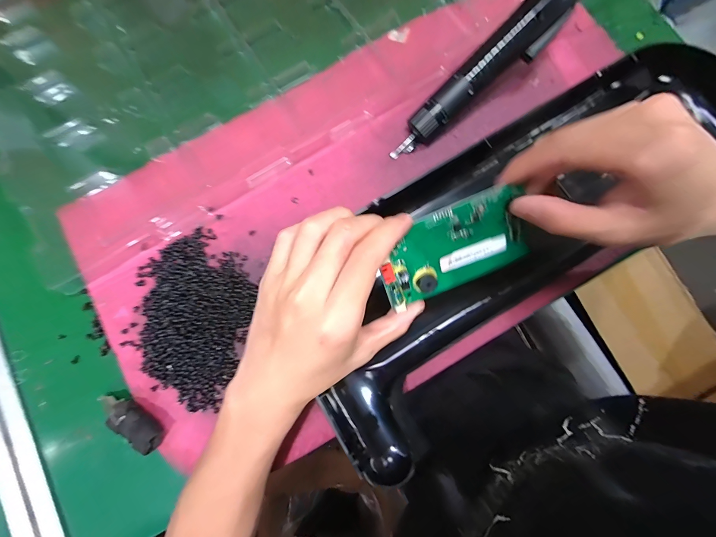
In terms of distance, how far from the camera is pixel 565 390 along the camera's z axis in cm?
45.7

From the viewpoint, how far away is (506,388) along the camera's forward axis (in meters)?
0.440

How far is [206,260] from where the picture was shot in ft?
0.986

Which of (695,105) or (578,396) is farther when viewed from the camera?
(578,396)

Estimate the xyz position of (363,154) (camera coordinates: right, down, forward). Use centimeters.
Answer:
(0.6, -12.1, 32.3)

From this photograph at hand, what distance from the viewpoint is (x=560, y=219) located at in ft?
0.598

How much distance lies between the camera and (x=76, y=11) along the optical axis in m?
0.357

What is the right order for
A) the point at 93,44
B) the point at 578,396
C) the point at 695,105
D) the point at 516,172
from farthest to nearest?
the point at 578,396
the point at 93,44
the point at 695,105
the point at 516,172

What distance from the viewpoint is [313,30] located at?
1.143 ft

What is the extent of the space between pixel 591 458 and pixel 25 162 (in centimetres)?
59.0

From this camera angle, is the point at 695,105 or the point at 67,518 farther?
the point at 695,105

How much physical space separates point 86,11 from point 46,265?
30.6 centimetres

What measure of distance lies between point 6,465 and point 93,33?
0.459 m

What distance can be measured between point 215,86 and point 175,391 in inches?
12.54

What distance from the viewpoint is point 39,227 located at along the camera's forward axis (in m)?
0.301

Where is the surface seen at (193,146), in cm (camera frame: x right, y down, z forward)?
(-17.6, -13.0, 32.4)

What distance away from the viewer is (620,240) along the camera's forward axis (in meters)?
0.175

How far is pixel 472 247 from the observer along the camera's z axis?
21.3 centimetres

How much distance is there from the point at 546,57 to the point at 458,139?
140mm

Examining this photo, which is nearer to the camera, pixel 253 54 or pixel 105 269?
pixel 105 269

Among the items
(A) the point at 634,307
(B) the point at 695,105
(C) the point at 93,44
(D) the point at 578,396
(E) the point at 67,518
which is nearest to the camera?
(E) the point at 67,518

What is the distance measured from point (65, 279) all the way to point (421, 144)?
38.0cm

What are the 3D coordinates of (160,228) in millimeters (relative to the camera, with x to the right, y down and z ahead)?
(-196, -40, 302)
